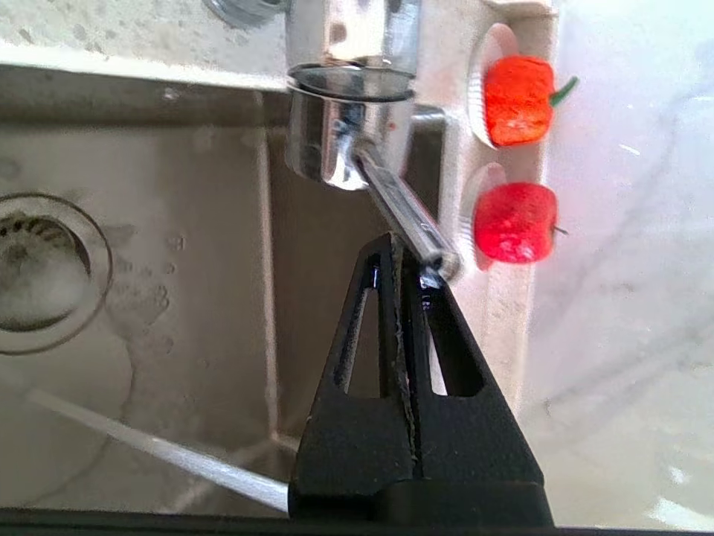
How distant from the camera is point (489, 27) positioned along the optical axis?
429mm

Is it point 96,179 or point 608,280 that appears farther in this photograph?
point 608,280

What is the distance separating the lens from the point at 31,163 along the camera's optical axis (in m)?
0.315

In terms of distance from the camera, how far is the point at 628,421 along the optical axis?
0.504m

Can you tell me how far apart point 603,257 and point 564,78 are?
0.178 metres

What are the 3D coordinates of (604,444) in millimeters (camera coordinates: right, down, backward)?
(267, 191, -522)

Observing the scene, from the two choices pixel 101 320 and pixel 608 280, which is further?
pixel 608 280

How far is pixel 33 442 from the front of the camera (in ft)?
1.099

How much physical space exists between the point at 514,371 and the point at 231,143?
394 mm

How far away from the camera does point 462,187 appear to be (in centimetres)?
44.0

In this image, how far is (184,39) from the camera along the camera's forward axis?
0.172 meters

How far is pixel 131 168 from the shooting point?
0.379 meters

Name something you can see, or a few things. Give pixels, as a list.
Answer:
- faucet lever (400, 212)

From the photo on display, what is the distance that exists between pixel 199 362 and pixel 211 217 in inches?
5.51

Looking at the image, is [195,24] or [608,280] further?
[608,280]

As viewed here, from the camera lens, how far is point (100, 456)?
0.382 metres

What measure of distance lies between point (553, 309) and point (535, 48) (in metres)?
0.262

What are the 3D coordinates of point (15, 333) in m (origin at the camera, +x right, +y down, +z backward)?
(-0.229, 0.044, -0.317)
